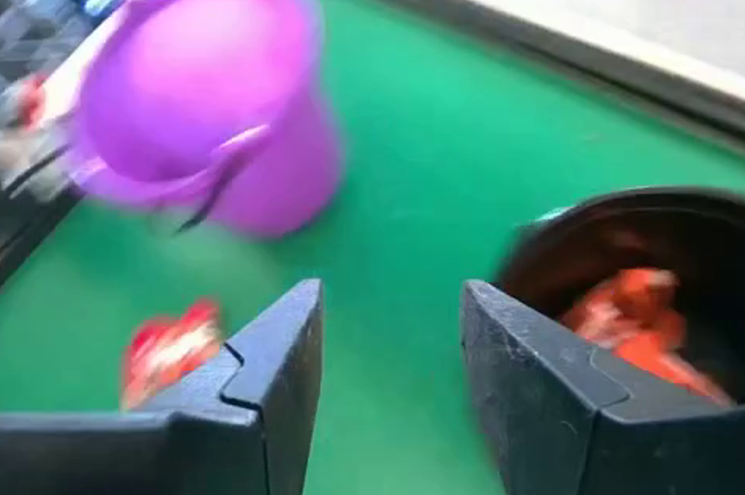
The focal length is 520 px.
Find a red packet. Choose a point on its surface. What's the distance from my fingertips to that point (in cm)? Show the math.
Where the fingertips would meet: pixel (405, 310), depth ≈ 10.9 cm
Red packet: pixel (174, 344), depth ≈ 36.6 cm
Forward = object depth - fingertip depth = 36.6 - 10.9 = 25.7 cm
Right of the fingertips ≈ -14.0 cm
Down from the fingertips ≈ 6.9 cm
Total distance = sqrt(forward^2 + right^2 + down^2) = sqrt(25.7^2 + (-14.0)^2 + 6.9^2) = 30.1 cm
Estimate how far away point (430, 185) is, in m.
0.37
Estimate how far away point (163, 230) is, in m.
0.43
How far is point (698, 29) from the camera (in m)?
1.24
